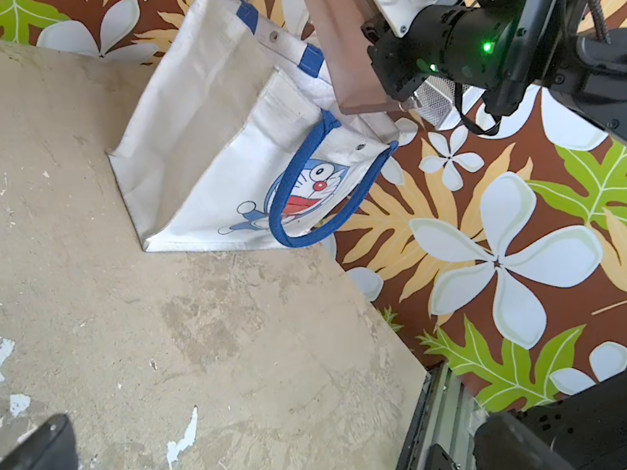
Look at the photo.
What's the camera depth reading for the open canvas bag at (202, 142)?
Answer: approximately 44.6cm
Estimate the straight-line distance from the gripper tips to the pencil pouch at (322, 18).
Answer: approximately 42.7cm
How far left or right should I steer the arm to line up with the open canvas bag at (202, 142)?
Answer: left: 8.2cm
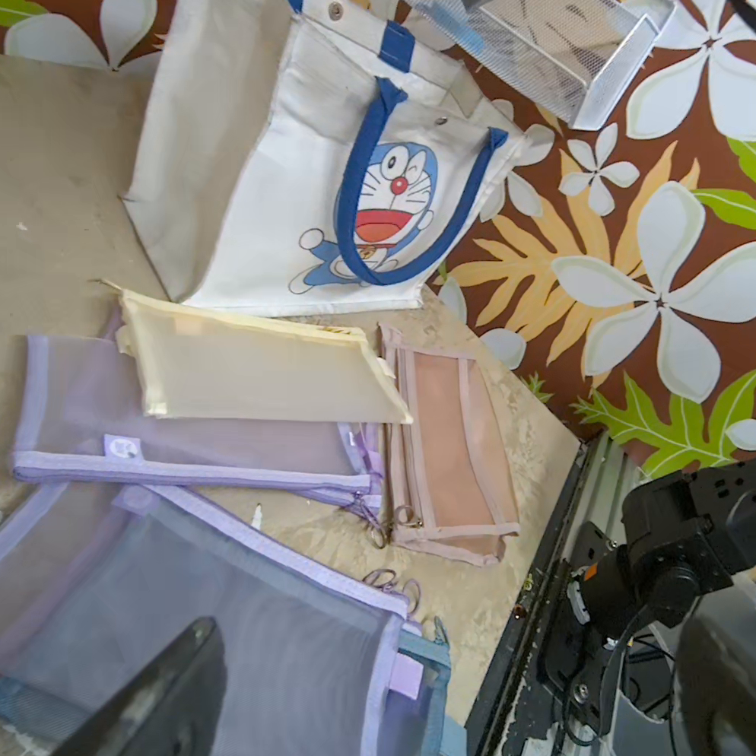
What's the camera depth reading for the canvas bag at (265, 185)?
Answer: approximately 38.7cm
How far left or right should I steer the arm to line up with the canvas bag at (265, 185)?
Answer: left: 14.2cm
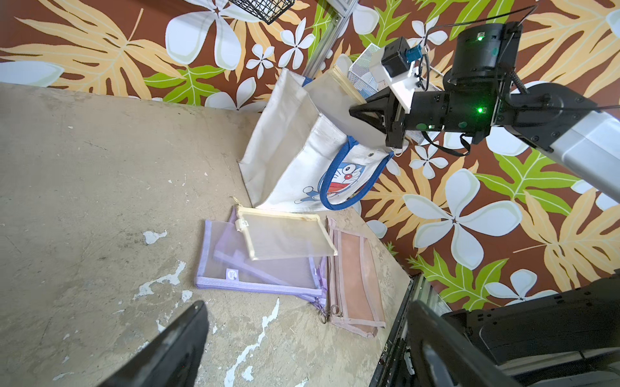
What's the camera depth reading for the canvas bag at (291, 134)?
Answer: approximately 41.4cm
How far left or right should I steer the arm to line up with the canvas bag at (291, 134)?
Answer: left: 3.2cm
